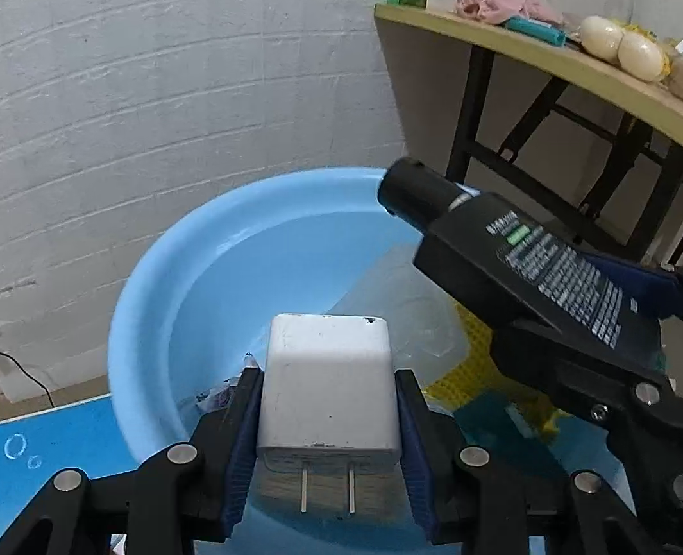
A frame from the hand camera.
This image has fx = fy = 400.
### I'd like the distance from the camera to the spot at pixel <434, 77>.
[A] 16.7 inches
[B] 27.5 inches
B

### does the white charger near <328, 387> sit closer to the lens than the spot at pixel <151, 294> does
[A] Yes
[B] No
A

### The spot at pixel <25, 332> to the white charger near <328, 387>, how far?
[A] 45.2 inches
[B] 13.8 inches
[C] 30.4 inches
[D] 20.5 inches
C

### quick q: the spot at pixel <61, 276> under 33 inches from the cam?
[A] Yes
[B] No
A

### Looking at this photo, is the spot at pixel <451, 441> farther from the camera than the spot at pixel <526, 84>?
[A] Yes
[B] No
B

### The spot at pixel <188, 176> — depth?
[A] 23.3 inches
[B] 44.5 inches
A

